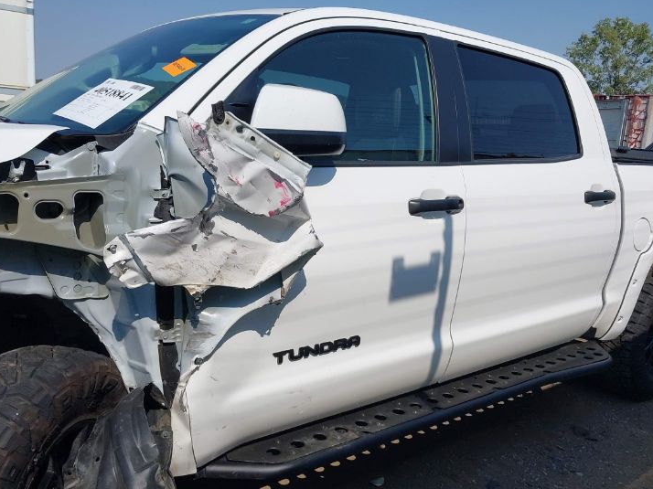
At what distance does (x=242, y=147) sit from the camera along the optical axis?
1950 millimetres

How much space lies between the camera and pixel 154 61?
2.55 m

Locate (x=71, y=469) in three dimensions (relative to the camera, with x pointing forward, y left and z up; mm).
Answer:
(1980, 767, -677)

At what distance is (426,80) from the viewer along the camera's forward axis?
287 centimetres

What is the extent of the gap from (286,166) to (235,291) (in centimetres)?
42

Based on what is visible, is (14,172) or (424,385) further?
(424,385)

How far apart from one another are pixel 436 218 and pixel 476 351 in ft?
2.33

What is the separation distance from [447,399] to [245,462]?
1.02 meters

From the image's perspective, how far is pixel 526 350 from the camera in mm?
3347

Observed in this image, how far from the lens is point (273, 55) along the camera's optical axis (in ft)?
7.76

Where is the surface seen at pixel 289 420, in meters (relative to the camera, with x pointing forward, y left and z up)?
(2.41, 0.13, -0.64)

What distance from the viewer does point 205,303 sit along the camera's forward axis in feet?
6.69

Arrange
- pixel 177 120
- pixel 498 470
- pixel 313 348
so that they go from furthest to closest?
pixel 498 470 → pixel 313 348 → pixel 177 120

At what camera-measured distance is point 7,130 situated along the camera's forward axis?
2.01 metres

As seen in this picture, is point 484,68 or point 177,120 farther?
point 484,68

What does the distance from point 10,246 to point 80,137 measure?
0.42 metres

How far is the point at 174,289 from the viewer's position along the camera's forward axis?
6.71ft

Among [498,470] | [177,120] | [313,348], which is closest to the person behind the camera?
[177,120]

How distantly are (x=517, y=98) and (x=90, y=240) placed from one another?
2293 mm

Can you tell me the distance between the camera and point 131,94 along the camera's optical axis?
233 cm

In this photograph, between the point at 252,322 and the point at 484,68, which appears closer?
the point at 252,322

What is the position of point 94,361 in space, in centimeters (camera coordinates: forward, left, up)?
(214, 75, -38)

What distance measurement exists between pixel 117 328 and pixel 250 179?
661mm
